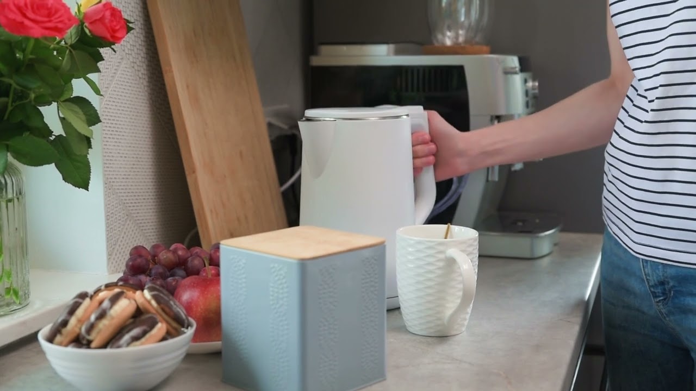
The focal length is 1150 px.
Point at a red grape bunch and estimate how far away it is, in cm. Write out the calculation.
Location: (168, 265)
Edge pixels: (123, 271), (219, 259)
Apparent size = √((219 - 123)² + (271 - 259)²) = 97 px
Actual size ≈ 10.3 cm
Depth = focal length × actual size / apparent size = 1150 × 10.3 / 97 = 122.1 cm
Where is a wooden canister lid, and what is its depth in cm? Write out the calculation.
Location: (303, 242)
Edge pixels: (221, 244), (384, 240)
Apparent size = √((384 - 221)² + (244 - 240)²) = 163 px
Actual size ≈ 14.8 cm
Depth = focal length × actual size / apparent size = 1150 × 14.8 / 163 = 104.4 cm
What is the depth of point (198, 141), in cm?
141.8
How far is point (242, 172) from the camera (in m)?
1.502
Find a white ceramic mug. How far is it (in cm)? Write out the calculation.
Location: (436, 278)
Edge pixels: (436, 224), (436, 335)
Apparent size = 335 - 224 = 111 px
Actual size ≈ 11.5 cm
Depth = focal length × actual size / apparent size = 1150 × 11.5 / 111 = 119.1 cm
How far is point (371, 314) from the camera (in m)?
1.065
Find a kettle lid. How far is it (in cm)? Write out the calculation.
Location: (355, 113)
Edge pixels: (305, 114), (408, 112)
Apparent size = √((408 - 305)² + (114 - 112)²) = 103 px
Actual size ≈ 11.1 cm
Depth = focal length × actual size / apparent size = 1150 × 11.1 / 103 = 123.9 cm
